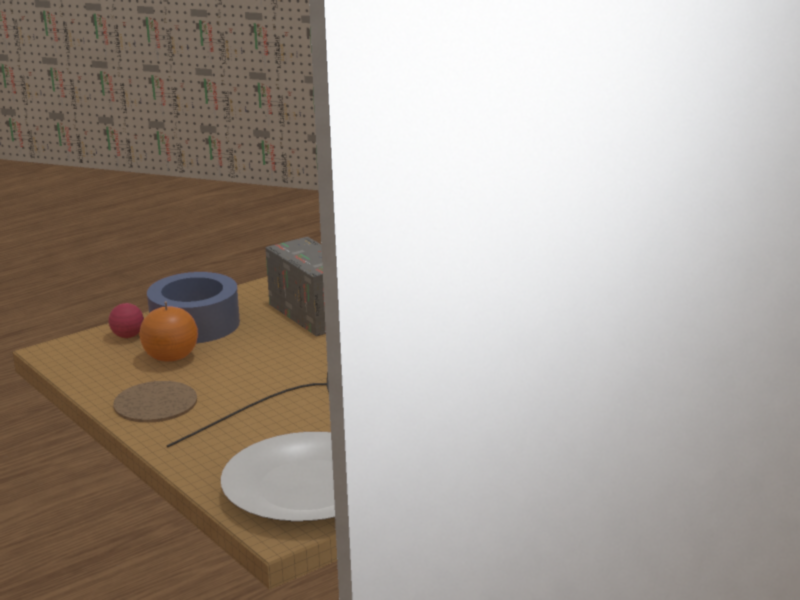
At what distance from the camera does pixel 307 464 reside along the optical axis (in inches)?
58.61

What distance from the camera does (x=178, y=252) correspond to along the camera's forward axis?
4516 millimetres

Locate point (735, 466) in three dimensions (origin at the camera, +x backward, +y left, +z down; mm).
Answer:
(-1465, -336, 167)

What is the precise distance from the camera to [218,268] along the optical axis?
14.400 ft

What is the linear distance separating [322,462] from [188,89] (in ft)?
12.151

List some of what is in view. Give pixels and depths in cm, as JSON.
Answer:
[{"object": "coaster", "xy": [155, 401], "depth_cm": 162.4}]

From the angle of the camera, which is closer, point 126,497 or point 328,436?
point 328,436

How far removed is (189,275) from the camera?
1839 mm

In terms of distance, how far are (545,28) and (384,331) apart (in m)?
0.264

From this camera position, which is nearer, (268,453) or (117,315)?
(268,453)

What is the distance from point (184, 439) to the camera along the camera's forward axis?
1549 mm

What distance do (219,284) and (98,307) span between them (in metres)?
2.411

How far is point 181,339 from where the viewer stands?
1.694 metres

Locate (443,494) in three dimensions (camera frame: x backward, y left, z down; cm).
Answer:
(-122.1, -3.6, 16.2)

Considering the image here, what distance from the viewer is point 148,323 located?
1698mm

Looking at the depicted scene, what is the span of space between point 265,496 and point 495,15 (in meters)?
0.567

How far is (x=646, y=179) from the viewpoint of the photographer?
1.251 meters
